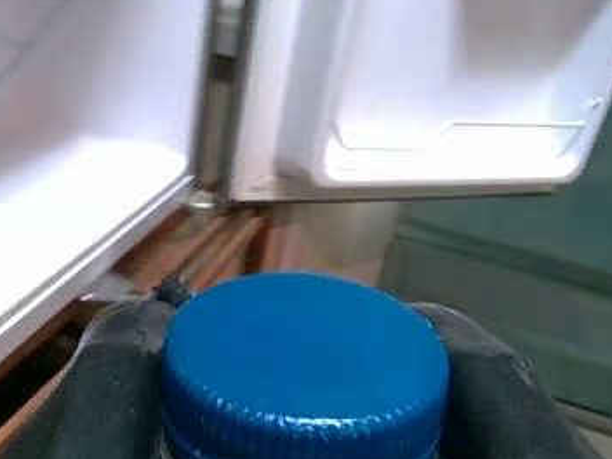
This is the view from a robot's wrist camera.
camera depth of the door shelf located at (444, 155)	66.3 centimeters
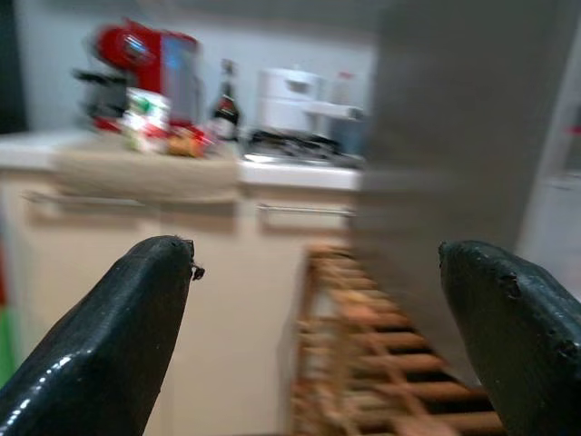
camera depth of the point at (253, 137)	94.2 centimeters
